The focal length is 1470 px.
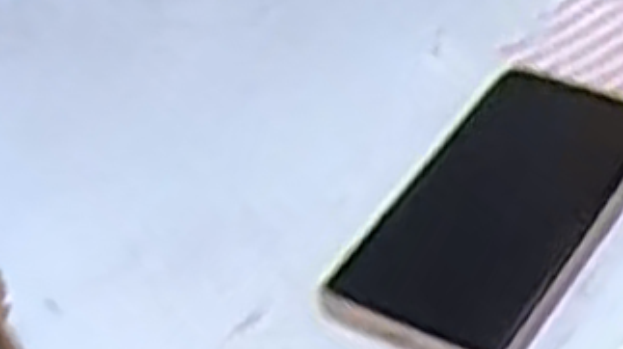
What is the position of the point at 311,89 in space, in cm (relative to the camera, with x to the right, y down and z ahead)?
(0.0, -3.8, 66.4)

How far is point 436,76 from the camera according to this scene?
2.171 ft

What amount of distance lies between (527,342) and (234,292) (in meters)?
0.114

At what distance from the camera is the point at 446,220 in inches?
22.93

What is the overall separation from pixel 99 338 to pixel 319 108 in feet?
0.507

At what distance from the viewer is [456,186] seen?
597 mm

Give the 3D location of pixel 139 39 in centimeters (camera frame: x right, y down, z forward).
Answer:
(-8.1, -6.3, 69.0)

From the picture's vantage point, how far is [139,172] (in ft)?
2.079

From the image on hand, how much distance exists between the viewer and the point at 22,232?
602mm

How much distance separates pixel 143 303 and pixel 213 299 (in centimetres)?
2.8

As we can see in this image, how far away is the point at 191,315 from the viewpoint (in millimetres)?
557

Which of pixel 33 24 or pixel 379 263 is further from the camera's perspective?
pixel 33 24

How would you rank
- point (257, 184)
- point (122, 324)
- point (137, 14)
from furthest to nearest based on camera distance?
point (137, 14)
point (257, 184)
point (122, 324)

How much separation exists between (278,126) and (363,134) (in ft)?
0.125

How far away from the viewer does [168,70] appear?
67.4cm

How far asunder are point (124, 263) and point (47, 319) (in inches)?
1.65

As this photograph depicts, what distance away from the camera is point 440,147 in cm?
61.6

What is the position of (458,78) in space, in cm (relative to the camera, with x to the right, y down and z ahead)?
(6.5, -4.3, 65.7)

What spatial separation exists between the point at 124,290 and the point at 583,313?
7.04 inches

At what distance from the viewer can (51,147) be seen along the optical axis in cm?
64.7

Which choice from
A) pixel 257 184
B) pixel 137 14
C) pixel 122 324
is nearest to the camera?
pixel 122 324

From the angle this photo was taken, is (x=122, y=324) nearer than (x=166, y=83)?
Yes
